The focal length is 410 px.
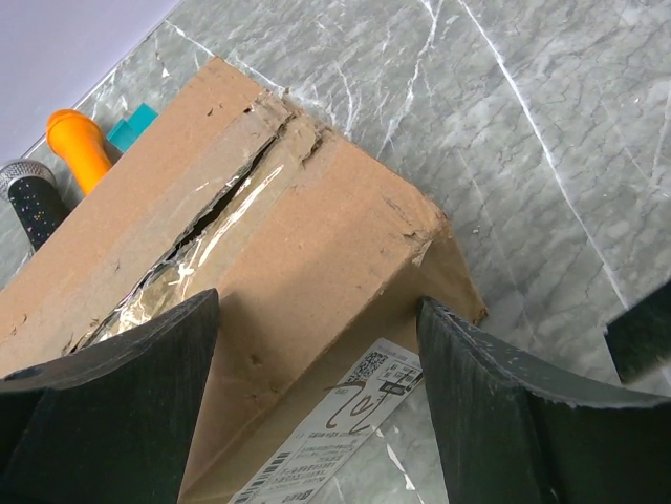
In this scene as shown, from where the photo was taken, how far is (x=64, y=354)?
17.4 cm

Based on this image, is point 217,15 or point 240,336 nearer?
point 240,336

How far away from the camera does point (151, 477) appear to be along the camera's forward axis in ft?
0.315

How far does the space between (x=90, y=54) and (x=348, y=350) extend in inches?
21.76

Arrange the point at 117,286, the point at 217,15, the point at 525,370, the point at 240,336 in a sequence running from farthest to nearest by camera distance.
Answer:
the point at 217,15 → the point at 117,286 → the point at 240,336 → the point at 525,370

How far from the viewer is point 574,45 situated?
0.784ft

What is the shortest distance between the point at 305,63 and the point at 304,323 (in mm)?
277

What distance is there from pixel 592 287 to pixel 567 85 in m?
0.120

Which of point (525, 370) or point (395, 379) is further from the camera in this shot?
point (395, 379)

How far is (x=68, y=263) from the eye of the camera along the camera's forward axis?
196 millimetres

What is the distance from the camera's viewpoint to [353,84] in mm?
306

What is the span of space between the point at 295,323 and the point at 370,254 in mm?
32

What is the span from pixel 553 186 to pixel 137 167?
0.212 metres

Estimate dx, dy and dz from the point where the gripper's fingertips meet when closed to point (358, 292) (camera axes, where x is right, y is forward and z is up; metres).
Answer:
(0.013, -0.025, 0.006)

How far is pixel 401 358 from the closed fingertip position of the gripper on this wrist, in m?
0.045

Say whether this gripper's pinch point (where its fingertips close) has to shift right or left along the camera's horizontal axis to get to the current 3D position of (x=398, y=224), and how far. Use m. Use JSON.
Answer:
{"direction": "right", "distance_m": 0.026}

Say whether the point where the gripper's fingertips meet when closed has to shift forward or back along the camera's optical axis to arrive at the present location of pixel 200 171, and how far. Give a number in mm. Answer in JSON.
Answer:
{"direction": "forward", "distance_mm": 27}

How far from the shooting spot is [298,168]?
152 mm

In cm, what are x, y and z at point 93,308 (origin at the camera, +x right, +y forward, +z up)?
(-10.4, 17.6, -2.3)

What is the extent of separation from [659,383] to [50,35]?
0.629 meters

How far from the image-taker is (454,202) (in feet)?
0.774

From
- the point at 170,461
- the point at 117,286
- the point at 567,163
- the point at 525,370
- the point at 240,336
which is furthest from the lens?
the point at 567,163

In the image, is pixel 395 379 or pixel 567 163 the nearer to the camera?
pixel 395 379

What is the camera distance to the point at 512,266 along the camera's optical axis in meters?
0.209

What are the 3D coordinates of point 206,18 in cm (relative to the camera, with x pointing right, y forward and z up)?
(-13.8, 43.8, 25.4)

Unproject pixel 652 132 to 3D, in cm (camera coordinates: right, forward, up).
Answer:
(15.9, 20.3, 6.1)

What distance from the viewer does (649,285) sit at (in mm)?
181
